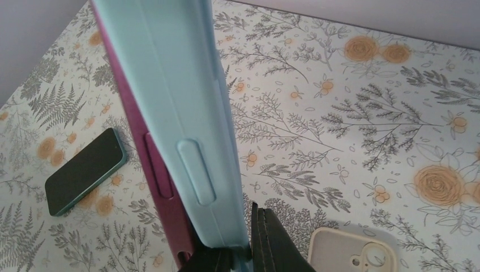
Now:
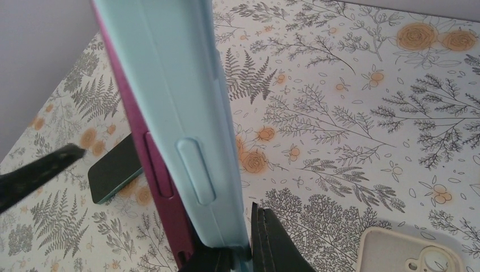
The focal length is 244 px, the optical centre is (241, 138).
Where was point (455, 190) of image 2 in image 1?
[393, 189]
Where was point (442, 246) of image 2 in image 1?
[380, 241]
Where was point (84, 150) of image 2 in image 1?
[42, 160]
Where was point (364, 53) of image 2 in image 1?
[316, 63]
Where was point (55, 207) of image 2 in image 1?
[8, 221]
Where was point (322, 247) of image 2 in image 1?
hidden
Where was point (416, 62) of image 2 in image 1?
[361, 72]
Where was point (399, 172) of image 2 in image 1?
[345, 175]
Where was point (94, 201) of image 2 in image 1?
[51, 213]
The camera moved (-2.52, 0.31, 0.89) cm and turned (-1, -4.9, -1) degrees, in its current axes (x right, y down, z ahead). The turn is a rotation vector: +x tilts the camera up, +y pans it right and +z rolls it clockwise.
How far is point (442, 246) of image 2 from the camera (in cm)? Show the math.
In image 1: (380, 241)
Lens distortion: small
Without the rotation = (380, 241) rotated by (1, 4.9, 1) degrees = (406, 244)
Shift in x = 406 - 442 = -36 px
Pixels from centre = 406 - 241 = 165 px
Depth = (focal length × move right - pixels from centre × move ahead) / shift = (244 × (-2.52) - 165 × 0.89) / (-36) = (-614.88 - 146.85) / (-36) = -761.73 / (-36) = 21.2 cm
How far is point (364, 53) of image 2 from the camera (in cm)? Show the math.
In image 1: (316, 63)
Lens distortion: small
Without the rotation = (316, 63) rotated by (1, 4.9, 1) degrees = (341, 57)
Shift in x = 341 - 364 = -23 px
Pixels from centre = 341 - 241 = 100 px
Depth = (focal length × move right - pixels from centre × move ahead) / shift = (244 × (-2.52) - 100 × 0.89) / (-23) = (-614.88 - 89) / (-23) = -703.88 / (-23) = 30.6 cm
